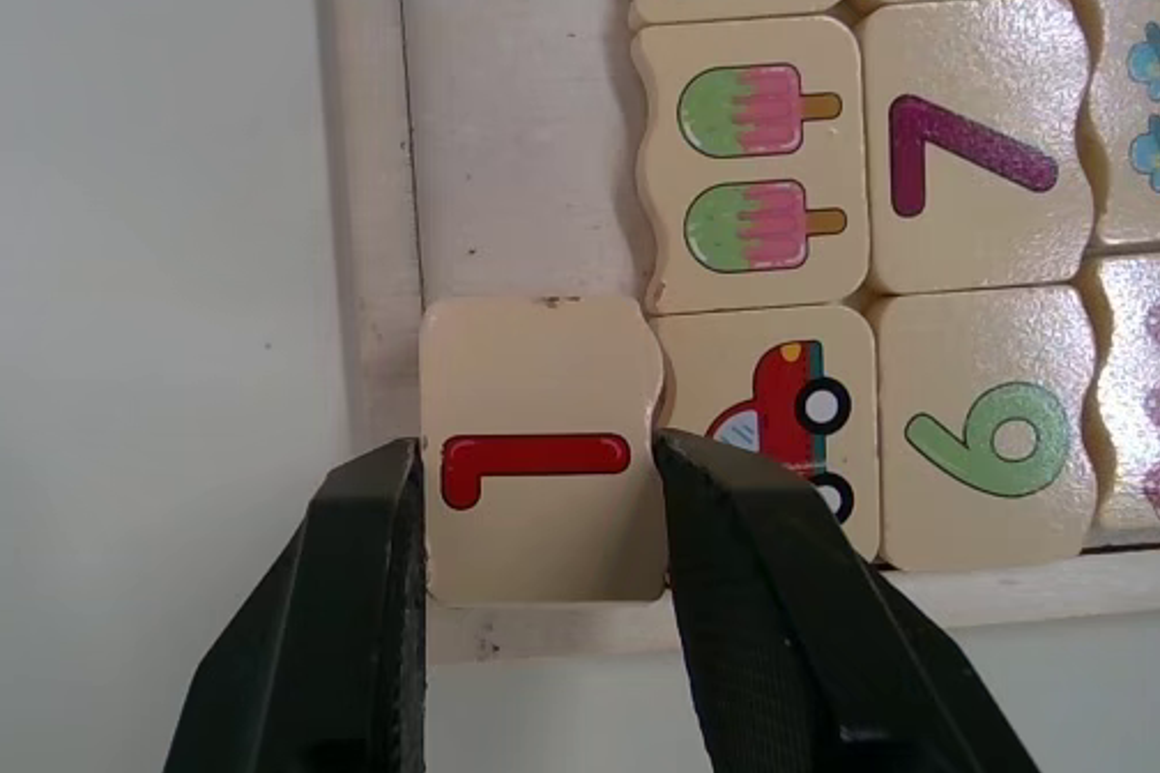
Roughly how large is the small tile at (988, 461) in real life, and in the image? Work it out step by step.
Physical size ≈ 3.6 cm
Edge pixels: (980, 292), (994, 566)
Apparent size = sqrt((994 - 980)^2 + (566 - 292)^2) = 274 px
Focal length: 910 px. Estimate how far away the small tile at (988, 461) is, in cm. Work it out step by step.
Depth = focal length * physical size / apparent size = 910 * 3.6 / 274 = 12.0 cm
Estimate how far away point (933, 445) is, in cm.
11.5
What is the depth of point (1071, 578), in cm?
11.9
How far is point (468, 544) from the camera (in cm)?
9.5
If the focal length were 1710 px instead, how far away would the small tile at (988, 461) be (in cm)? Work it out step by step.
Depth = focal length * physical size / apparent size = 1710 * 3.6 / 274 = 22.5 cm
